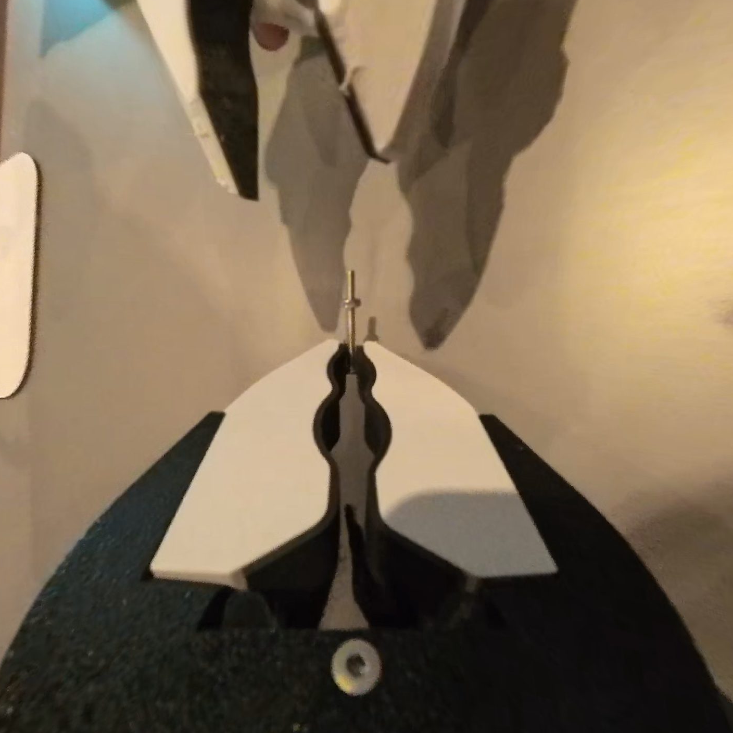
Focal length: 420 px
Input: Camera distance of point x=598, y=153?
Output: approx. 122 millimeters
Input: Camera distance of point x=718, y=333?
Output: approx. 106 millimeters
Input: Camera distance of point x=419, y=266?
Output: approx. 144 millimeters
